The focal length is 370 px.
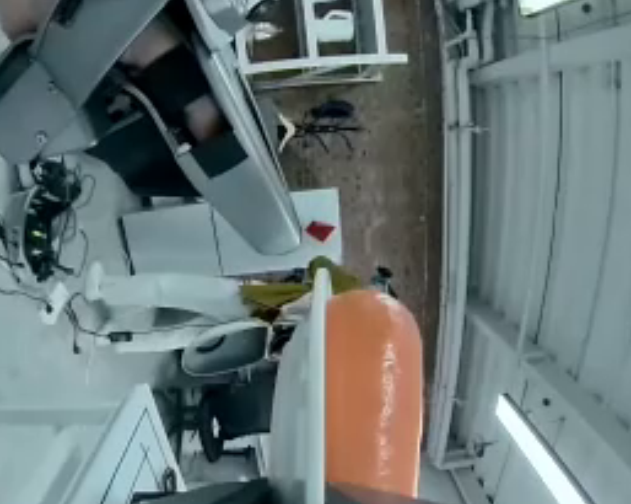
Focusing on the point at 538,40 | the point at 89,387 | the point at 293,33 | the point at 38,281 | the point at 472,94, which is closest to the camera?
the point at 38,281

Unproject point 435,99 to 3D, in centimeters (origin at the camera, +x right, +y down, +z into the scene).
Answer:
(97.4, -124.0, 290.2)

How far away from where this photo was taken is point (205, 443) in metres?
2.592

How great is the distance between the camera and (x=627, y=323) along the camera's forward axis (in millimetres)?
1645

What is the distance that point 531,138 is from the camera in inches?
93.56

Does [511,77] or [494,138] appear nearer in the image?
[511,77]

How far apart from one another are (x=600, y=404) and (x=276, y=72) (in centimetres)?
305.3

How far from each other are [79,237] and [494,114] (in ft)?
9.988

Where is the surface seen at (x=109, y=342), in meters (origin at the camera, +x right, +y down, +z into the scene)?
(-1.244, 0.529, 1.990)

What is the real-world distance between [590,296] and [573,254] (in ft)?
0.913

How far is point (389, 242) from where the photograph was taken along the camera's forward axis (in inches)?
123.42

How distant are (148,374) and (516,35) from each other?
3.615 meters

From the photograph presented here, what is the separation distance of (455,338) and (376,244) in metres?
1.034

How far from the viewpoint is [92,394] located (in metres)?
1.730

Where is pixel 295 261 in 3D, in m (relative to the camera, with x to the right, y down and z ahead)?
(-0.131, 0.064, 2.484)

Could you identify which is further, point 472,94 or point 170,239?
point 472,94

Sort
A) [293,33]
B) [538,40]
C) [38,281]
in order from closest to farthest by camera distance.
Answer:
[38,281]
[538,40]
[293,33]

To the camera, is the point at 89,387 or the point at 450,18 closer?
the point at 89,387

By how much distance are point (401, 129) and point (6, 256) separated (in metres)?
2.767

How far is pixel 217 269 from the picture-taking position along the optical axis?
8.199ft

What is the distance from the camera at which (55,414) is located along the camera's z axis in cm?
71.7

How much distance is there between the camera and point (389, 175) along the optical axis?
301.1 centimetres

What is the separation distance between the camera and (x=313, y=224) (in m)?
2.434
